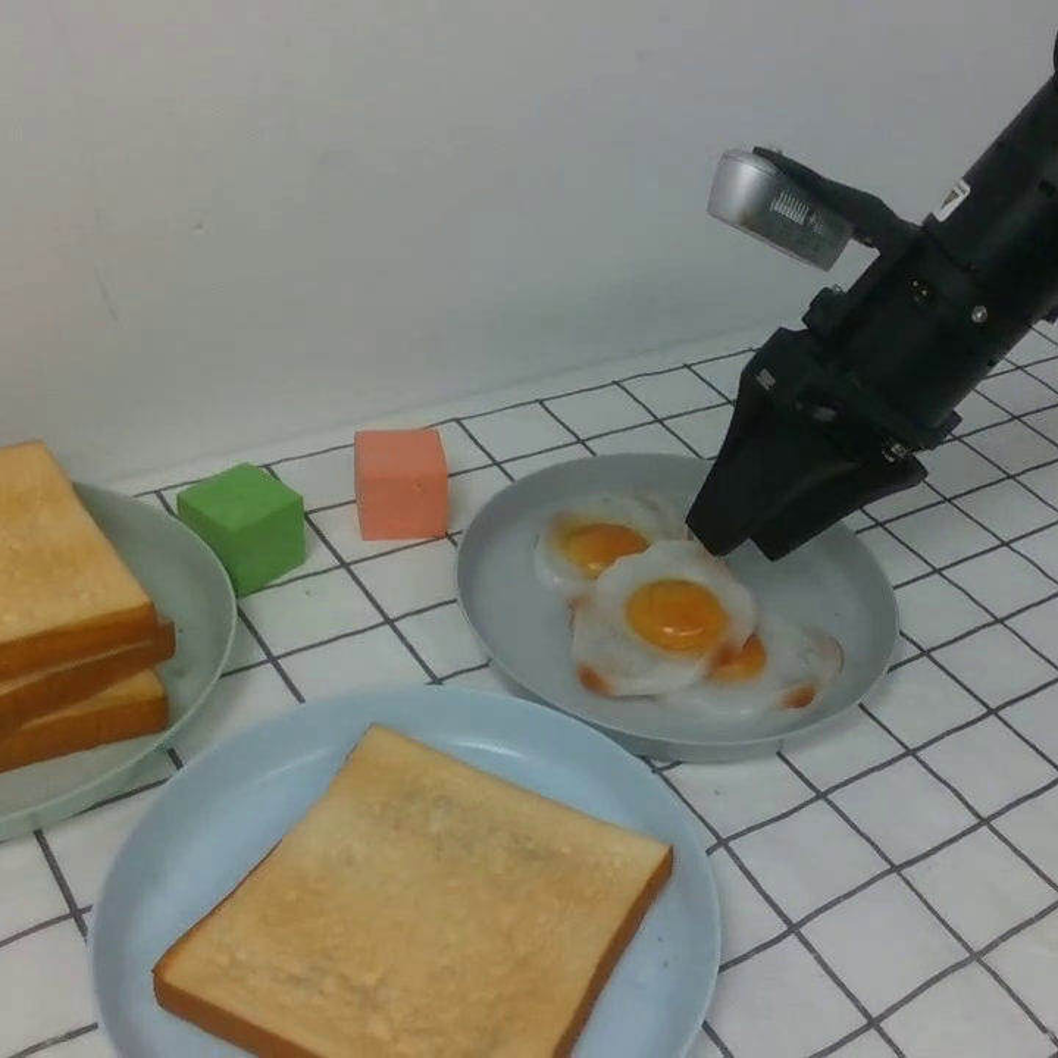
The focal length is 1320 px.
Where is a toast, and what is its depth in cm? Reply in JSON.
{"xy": [419, 935], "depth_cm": 39.5}
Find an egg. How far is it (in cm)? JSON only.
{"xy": [616, 523], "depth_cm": 59.4}
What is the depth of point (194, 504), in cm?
51.8
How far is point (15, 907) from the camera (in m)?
0.404
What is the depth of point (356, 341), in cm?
61.3
